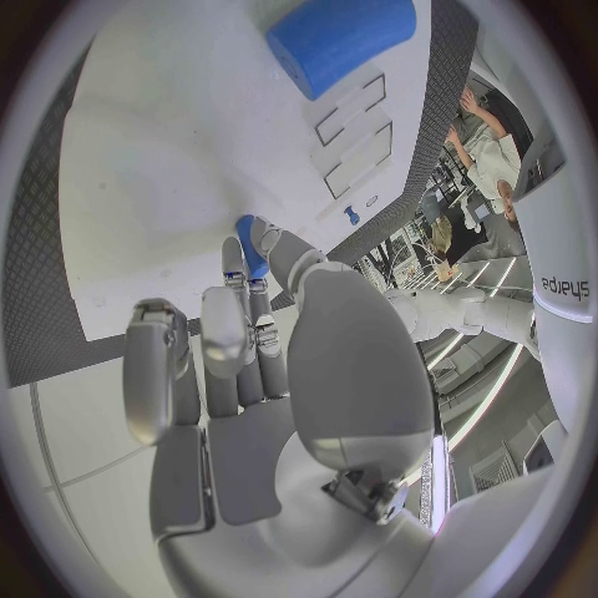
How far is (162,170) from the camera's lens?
0.214 ft

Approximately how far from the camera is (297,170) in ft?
0.396

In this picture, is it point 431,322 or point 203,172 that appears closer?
point 203,172

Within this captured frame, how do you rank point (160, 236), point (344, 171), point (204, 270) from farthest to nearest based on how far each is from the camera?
point (204, 270) > point (344, 171) > point (160, 236)

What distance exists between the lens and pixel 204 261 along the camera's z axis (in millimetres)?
156

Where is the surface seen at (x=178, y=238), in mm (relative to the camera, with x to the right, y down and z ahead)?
(-91, -38, 113)

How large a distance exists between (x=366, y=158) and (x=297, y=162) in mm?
60

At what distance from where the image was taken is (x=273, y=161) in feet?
0.339

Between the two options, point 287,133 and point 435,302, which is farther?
point 435,302

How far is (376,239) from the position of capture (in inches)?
19.68

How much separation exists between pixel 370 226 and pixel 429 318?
0.225 m

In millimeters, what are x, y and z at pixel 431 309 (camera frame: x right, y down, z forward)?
(334, 22, 323)

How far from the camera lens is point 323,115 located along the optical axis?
0.081m

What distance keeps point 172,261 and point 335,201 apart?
0.595 feet

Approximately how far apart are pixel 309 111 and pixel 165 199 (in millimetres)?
101

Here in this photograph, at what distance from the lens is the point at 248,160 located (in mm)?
93

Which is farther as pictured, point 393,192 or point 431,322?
point 431,322

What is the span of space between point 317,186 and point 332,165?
0.040 metres

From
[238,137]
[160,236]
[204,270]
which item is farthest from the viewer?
[204,270]

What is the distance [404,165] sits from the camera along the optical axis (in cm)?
18.2

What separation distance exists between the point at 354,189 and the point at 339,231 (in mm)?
97

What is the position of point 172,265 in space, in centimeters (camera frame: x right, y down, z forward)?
(-11.3, -2.4, 13.2)

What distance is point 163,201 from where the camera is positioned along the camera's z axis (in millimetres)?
80
